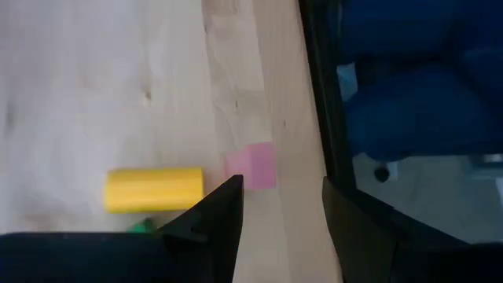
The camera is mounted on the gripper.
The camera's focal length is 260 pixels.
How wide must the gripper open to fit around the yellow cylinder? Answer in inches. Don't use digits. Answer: one inch
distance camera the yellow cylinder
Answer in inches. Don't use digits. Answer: six inches
